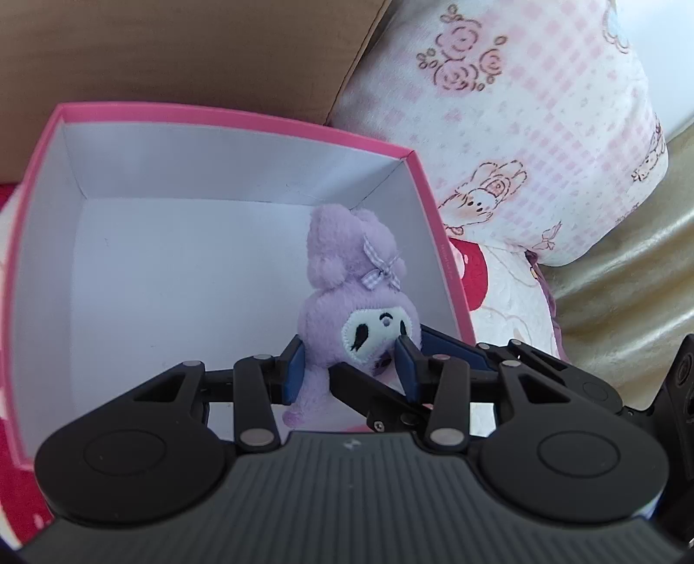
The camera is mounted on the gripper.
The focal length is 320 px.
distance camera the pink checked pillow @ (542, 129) 294 mm
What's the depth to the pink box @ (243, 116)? 191 mm
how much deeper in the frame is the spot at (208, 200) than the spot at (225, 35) 117 mm
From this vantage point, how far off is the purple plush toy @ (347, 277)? 150 mm
